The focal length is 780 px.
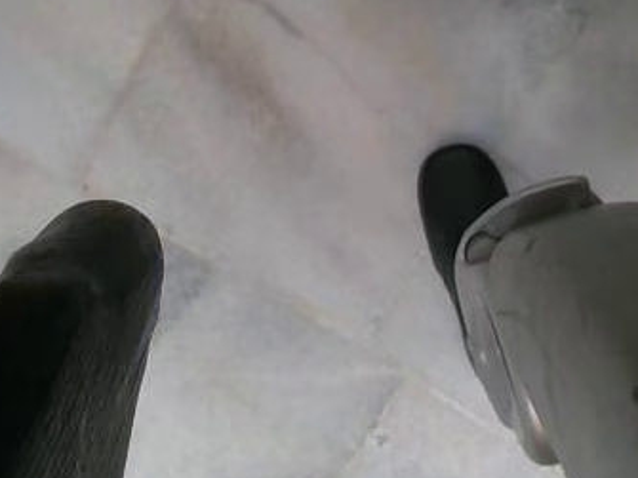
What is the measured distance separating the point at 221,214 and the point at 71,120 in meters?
0.14

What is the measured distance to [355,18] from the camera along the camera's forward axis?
568mm

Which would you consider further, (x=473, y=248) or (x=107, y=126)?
(x=107, y=126)

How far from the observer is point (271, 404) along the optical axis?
63.2 cm

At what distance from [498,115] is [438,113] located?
0.04 meters

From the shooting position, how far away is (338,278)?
1.991ft

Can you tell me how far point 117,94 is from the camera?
59.7 centimetres

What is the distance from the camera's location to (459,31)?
1.846ft

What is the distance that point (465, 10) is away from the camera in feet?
1.83

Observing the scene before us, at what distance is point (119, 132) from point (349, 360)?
0.25m

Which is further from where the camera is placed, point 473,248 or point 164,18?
point 164,18

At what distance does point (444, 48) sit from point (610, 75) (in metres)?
0.12

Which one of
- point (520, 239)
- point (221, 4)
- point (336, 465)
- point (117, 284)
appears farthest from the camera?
point (336, 465)

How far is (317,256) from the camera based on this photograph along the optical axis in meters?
0.60

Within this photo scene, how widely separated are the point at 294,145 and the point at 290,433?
23.1cm

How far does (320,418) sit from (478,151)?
0.806 feet

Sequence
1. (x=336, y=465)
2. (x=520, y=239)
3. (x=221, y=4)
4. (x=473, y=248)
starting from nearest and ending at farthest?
(x=520, y=239) < (x=473, y=248) < (x=221, y=4) < (x=336, y=465)

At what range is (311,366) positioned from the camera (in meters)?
0.62

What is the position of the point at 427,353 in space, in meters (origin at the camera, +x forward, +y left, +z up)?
(0.611, -0.086, -0.089)

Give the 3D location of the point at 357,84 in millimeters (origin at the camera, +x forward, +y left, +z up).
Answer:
(578, -29, 116)

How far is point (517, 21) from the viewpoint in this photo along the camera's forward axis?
1.829 ft

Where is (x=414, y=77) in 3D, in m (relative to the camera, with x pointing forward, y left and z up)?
(0.572, -0.072, 0.121)

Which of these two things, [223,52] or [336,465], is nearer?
[223,52]
